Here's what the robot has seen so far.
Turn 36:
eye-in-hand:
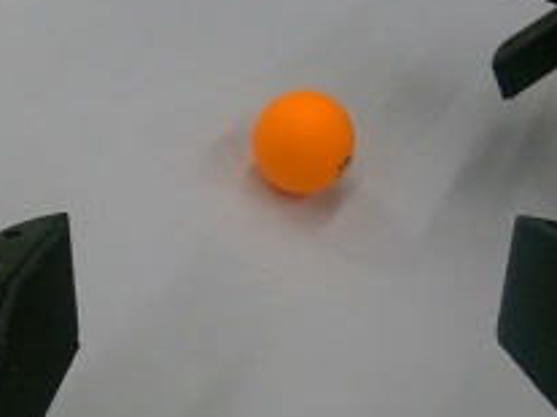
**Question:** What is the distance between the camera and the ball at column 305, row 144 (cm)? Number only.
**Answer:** 21.8

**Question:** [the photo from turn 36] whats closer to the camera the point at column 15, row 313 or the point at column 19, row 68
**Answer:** point at column 15, row 313

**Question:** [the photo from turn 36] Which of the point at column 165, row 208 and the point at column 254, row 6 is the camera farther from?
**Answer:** point at column 254, row 6

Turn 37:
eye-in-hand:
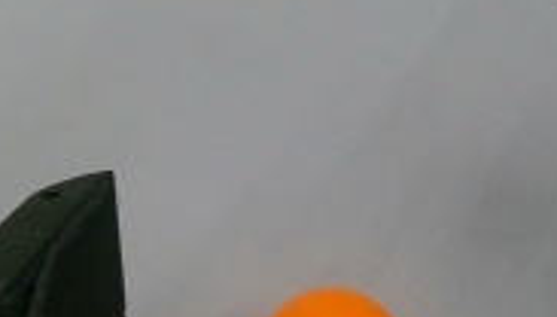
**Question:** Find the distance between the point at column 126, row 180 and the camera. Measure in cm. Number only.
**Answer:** 22.0

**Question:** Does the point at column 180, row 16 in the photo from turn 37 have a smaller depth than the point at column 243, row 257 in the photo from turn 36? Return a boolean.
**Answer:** false

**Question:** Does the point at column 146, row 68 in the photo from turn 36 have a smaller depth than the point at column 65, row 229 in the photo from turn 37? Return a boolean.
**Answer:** false

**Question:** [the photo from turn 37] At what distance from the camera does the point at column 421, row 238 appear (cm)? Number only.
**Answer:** 22.6

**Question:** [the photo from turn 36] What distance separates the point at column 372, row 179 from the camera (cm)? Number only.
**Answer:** 26.3

